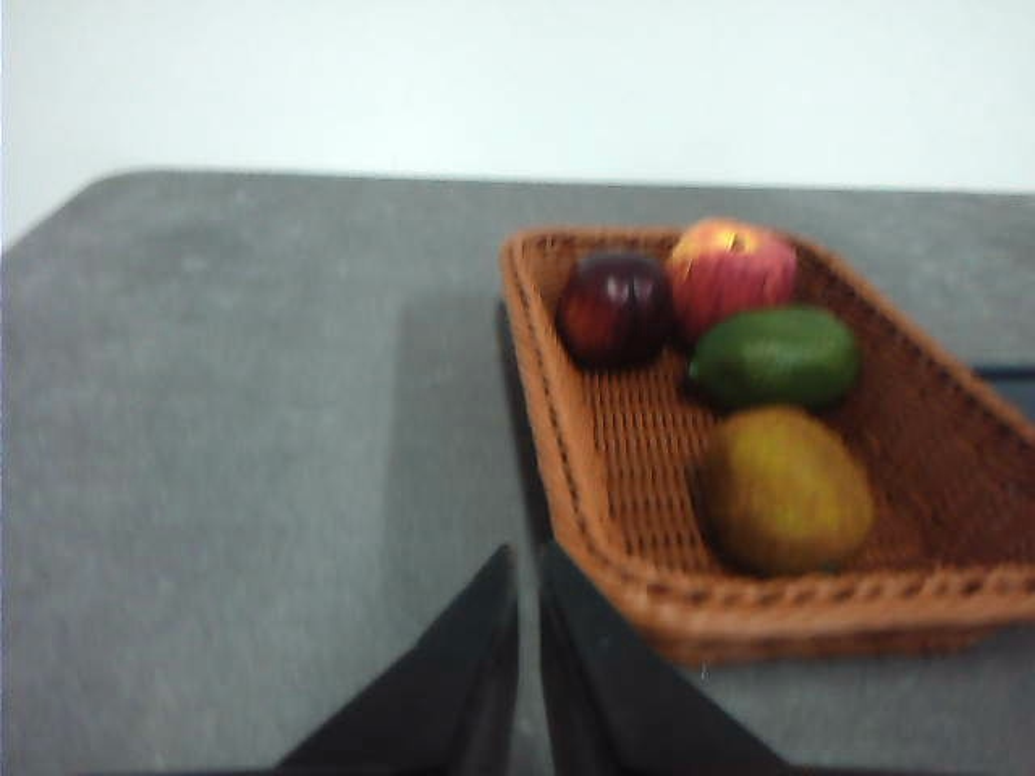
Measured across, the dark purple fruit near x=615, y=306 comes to 0.062 metres.
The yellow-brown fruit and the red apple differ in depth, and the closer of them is the yellow-brown fruit.
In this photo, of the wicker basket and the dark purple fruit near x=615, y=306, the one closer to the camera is the wicker basket.
